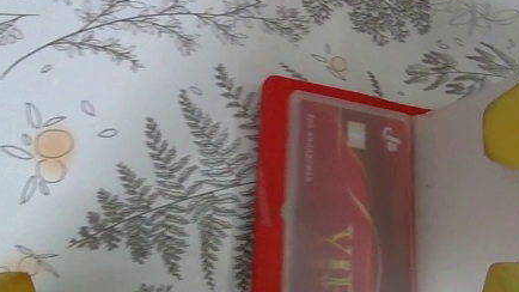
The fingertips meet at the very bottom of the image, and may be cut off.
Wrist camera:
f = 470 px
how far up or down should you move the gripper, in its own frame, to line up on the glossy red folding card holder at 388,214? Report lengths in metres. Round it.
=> Shift 0.05 m down.
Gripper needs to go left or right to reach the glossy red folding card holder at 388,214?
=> I'd say right.
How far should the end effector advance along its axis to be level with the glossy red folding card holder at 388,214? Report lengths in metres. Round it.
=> I'd say 0.08 m.
